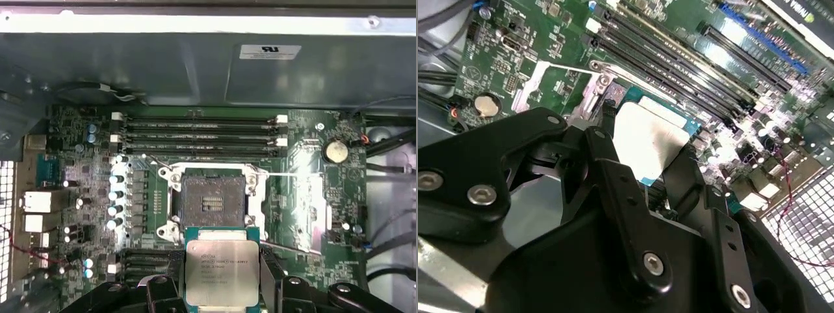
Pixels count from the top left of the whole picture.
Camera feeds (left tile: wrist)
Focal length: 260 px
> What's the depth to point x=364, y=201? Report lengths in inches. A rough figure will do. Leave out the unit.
9
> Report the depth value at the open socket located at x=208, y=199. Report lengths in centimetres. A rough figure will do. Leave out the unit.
24
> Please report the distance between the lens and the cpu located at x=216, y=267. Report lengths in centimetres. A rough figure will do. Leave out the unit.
15
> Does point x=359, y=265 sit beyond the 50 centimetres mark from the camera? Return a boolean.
False
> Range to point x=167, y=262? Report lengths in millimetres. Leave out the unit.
237
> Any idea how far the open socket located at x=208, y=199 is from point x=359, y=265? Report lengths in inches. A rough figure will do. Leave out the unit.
6
